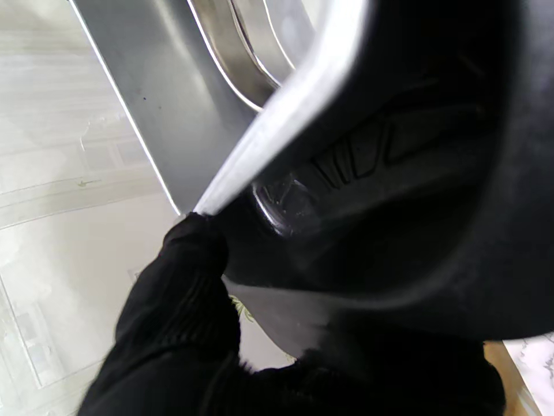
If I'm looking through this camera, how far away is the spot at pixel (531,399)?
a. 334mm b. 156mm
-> a
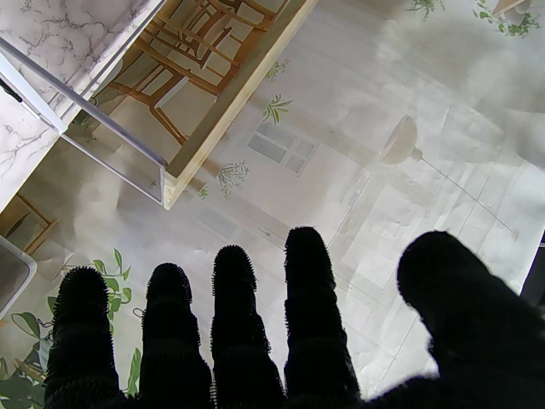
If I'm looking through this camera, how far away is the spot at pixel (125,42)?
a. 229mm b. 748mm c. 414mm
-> c
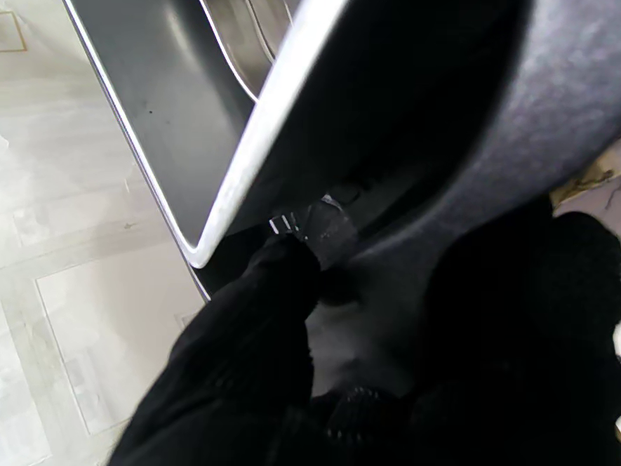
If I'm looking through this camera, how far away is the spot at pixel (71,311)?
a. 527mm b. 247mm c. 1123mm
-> a
